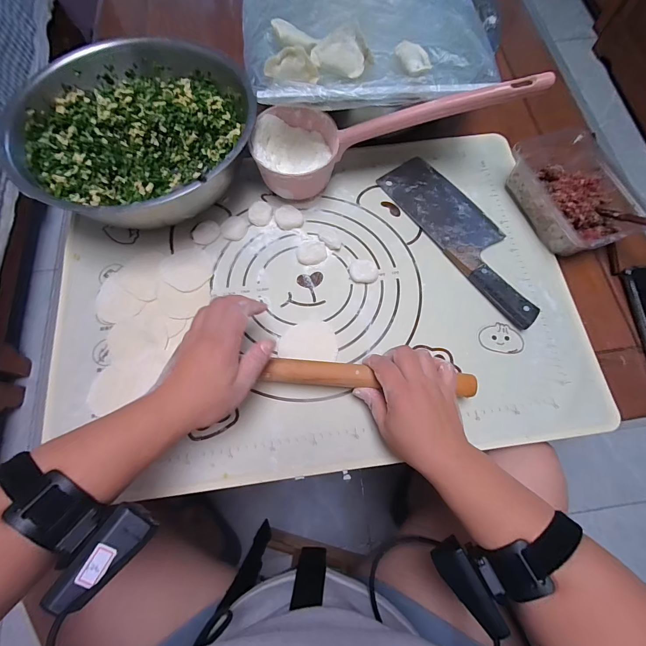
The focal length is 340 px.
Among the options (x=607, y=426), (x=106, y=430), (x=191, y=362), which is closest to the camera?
(x=106, y=430)

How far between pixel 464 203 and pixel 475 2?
283 mm

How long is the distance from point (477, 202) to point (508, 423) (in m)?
0.310

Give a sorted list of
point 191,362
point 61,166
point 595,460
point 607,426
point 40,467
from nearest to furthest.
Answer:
point 40,467 < point 191,362 < point 607,426 < point 61,166 < point 595,460

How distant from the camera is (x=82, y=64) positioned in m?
0.470

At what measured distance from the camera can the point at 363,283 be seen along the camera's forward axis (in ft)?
1.476

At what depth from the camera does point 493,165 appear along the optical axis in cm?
51.5

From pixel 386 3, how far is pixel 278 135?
0.759ft

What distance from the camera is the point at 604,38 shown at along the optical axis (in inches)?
54.63

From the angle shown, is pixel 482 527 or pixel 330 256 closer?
pixel 482 527

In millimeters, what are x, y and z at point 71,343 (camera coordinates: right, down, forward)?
(-310, 25, 420)

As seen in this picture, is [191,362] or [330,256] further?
[330,256]

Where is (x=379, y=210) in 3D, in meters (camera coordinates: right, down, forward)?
(0.082, -0.164, 0.494)

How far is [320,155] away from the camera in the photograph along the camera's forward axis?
18.76 inches

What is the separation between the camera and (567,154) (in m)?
0.497

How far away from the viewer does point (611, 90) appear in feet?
4.243

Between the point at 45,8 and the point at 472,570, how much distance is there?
178.7 cm

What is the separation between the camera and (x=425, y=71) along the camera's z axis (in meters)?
0.405

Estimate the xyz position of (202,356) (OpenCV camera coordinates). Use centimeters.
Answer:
(-10.7, 3.0, 30.4)

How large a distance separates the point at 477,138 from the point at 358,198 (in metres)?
0.223

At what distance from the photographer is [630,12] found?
1.277m

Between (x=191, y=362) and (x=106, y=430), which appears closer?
(x=106, y=430)

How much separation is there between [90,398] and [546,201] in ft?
2.030
